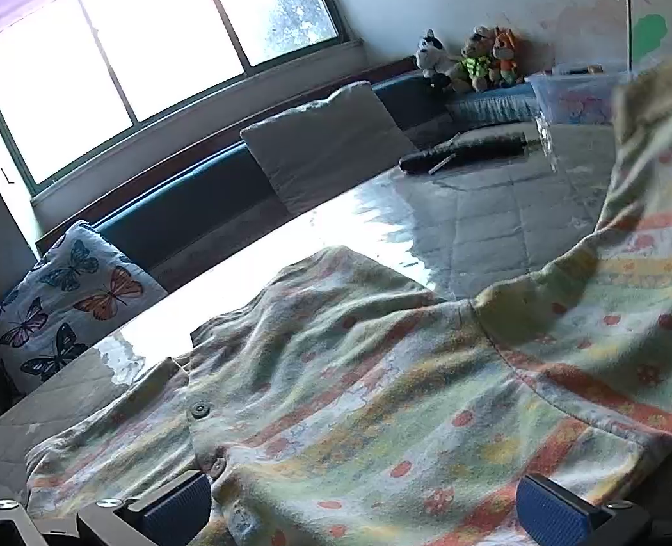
The distance between the lens and the point at 207,389 is 31 centimetres.
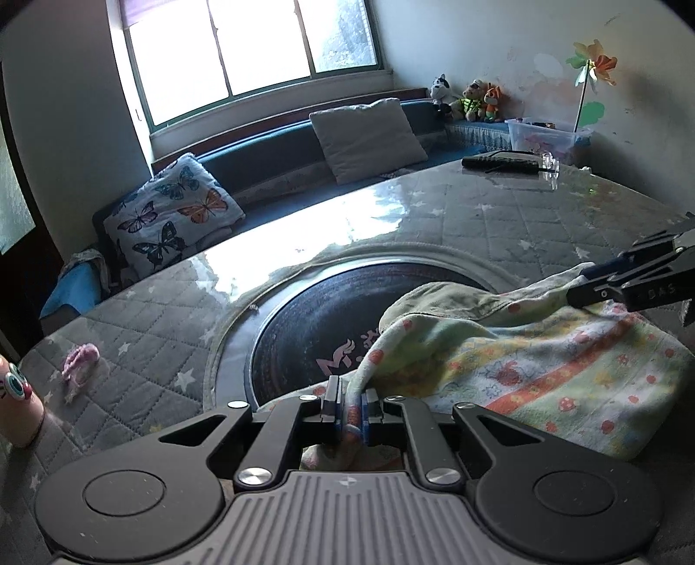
The distance between the lens and the point at 561,238 is 33 centimetres.
